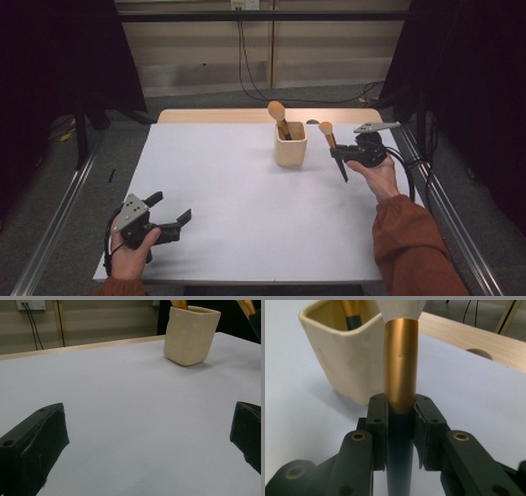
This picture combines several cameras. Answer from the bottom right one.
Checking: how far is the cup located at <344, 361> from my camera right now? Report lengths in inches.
6.4 in.

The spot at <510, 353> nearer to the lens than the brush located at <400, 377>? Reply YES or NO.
NO.

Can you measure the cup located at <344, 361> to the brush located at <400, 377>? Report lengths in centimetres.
10.2 cm.

